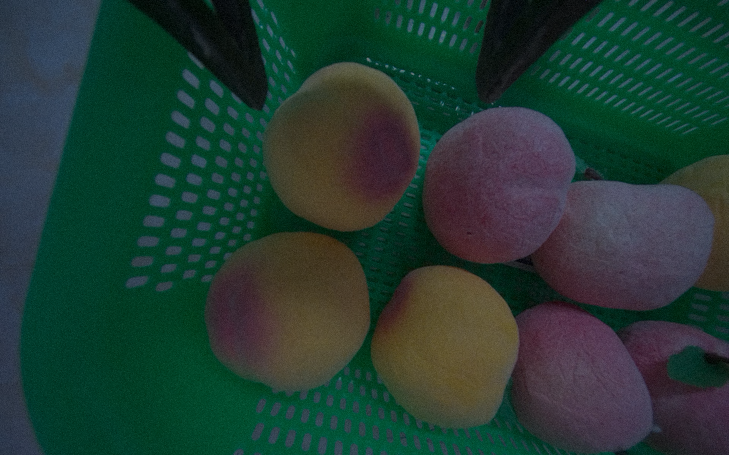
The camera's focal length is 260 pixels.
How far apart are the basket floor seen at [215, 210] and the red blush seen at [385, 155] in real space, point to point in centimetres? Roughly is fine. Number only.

8

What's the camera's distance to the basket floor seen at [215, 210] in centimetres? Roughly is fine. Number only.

12

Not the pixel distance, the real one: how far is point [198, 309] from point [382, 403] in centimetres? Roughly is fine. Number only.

11

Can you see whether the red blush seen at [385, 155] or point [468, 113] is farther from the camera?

point [468, 113]

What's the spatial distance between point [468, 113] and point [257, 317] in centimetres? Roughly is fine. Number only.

18

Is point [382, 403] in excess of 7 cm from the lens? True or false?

True

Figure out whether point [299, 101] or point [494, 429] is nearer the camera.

point [299, 101]

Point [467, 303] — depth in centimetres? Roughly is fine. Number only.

13

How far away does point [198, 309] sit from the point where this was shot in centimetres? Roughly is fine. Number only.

12

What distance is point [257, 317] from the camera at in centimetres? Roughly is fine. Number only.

11

